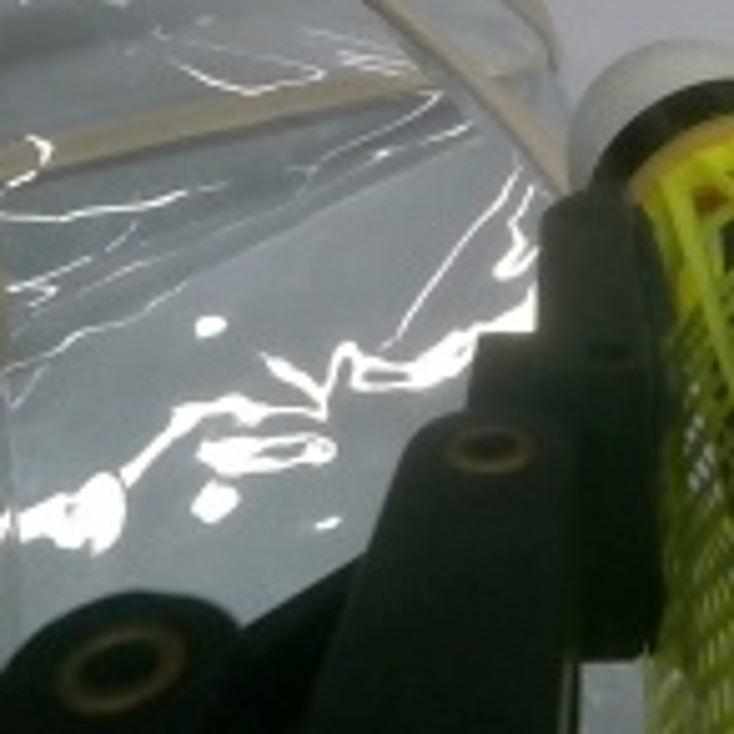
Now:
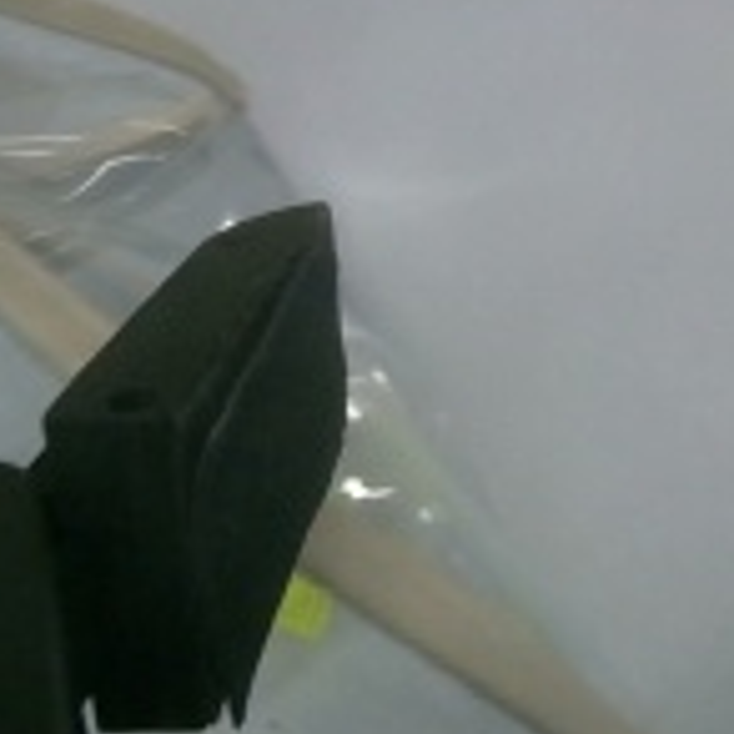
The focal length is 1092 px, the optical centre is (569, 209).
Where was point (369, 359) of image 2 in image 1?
hidden
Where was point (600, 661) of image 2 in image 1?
out of view
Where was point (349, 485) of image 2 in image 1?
hidden
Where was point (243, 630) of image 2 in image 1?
on the gripper
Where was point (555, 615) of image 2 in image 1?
out of view
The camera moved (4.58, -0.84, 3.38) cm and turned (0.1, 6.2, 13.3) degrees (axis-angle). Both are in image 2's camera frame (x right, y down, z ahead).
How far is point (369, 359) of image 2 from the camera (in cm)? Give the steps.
In image 1: hidden, so can't triangulate
Depth by eye: about 31.9 cm
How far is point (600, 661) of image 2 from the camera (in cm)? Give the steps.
In image 1: out of view, so can't triangulate
Depth by eye: about 30.4 cm
